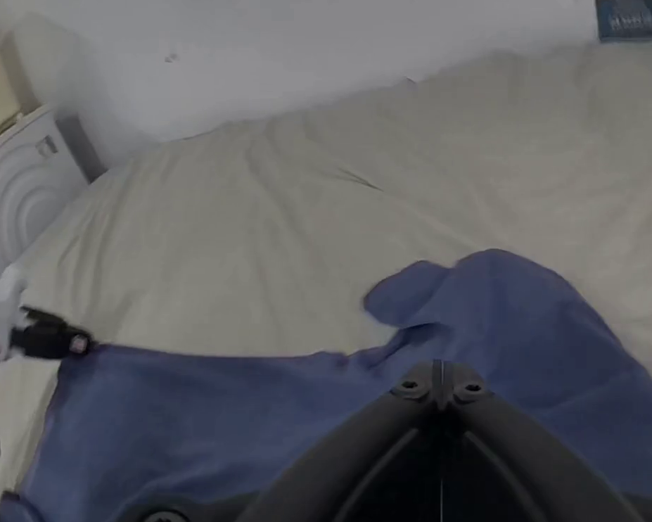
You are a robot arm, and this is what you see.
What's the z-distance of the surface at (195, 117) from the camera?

122.4 cm

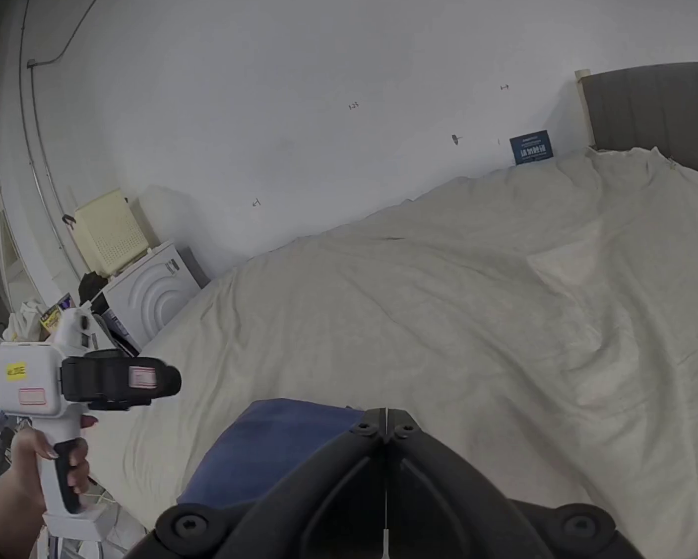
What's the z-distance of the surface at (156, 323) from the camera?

124.6 cm

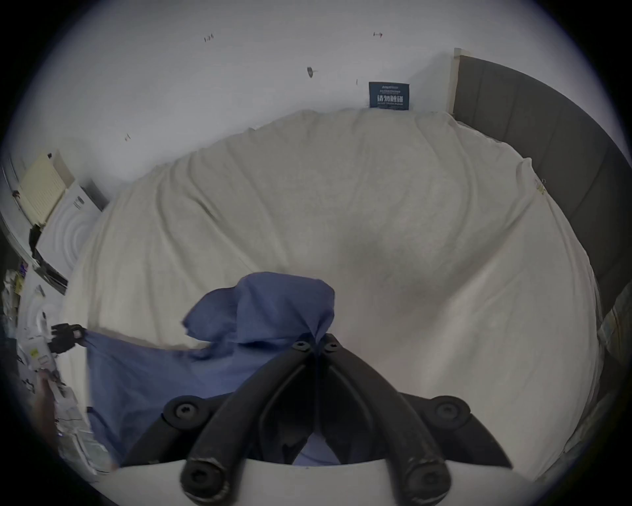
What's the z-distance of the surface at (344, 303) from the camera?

18.9 cm

